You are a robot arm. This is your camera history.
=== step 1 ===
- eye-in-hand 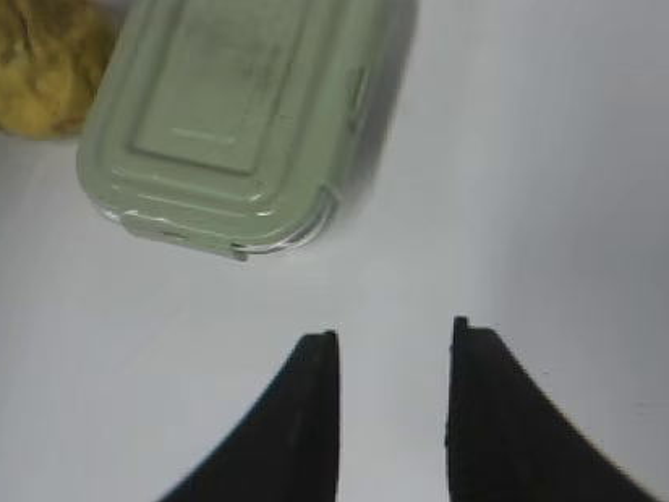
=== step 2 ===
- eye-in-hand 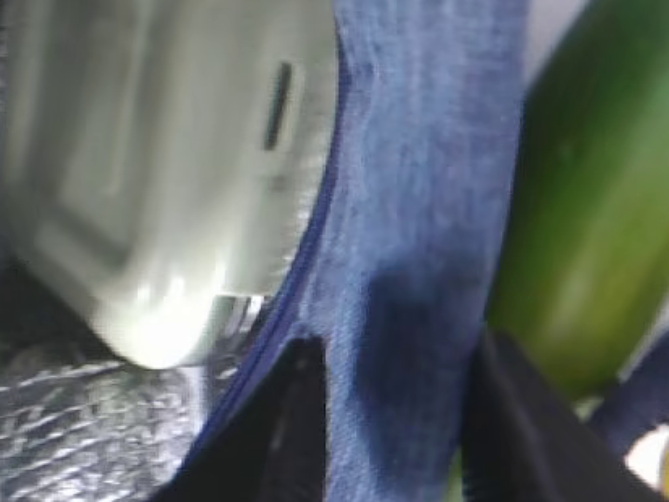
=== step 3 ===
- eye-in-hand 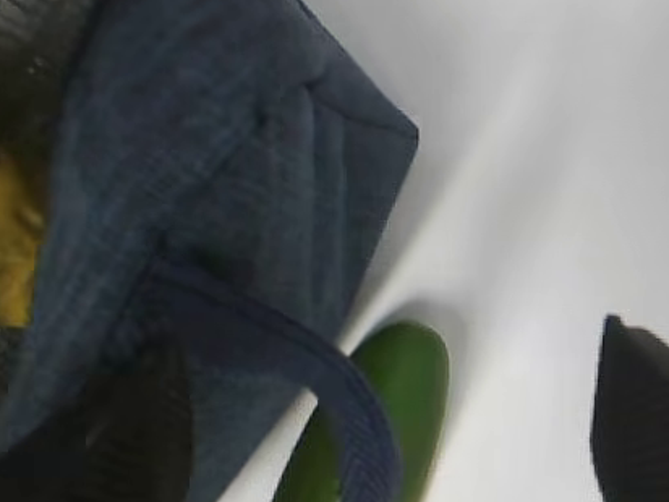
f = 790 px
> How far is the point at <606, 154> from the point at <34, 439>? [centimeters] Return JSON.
{"result_cm": 24}
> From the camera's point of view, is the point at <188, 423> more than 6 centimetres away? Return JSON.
{"result": true}
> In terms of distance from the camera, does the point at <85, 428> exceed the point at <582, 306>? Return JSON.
{"result": false}
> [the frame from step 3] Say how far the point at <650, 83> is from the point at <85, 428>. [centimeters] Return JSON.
{"result_cm": 25}
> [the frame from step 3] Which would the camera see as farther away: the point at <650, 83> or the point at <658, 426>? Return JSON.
{"result": "point at <650, 83>"}
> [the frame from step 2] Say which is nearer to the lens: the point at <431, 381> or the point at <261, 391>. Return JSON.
{"result": "point at <261, 391>"}
